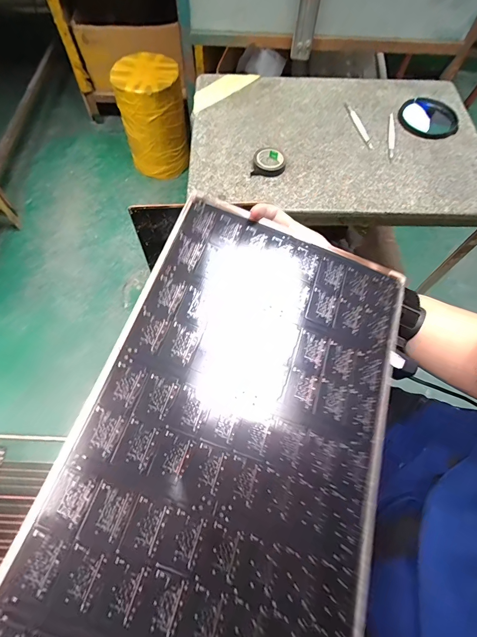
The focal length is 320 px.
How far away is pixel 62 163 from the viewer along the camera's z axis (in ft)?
4.18

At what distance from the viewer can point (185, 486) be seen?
25.1 centimetres

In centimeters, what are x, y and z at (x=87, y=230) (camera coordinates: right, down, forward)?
(-54.9, -32.0, 117.6)

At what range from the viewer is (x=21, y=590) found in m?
0.21

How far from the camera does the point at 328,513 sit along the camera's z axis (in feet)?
0.86

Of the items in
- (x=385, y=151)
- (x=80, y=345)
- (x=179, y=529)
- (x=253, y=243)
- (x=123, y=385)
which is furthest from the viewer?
(x=80, y=345)

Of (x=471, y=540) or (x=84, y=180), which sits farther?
(x=84, y=180)

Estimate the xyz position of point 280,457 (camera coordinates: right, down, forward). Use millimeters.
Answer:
(36, 116, 271)

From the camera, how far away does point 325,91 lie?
746 millimetres

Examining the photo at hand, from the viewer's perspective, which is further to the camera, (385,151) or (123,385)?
(385,151)

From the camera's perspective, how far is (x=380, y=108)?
2.326 ft

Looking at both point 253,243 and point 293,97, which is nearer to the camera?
point 253,243

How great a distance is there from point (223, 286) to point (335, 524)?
0.22 meters

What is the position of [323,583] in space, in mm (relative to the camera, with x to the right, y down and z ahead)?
(63, 198, 242)

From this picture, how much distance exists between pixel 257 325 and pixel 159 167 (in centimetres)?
112.4

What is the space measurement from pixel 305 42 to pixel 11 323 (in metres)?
1.05

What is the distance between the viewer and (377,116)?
685 mm

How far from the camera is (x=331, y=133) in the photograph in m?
0.68

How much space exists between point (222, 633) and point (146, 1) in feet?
5.38

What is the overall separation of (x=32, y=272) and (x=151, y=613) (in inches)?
42.04

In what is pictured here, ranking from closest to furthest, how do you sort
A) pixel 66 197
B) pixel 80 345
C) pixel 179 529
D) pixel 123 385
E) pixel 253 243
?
pixel 179 529 → pixel 123 385 → pixel 253 243 → pixel 80 345 → pixel 66 197

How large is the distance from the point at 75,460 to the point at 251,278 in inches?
8.45

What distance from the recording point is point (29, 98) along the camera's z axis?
1160mm
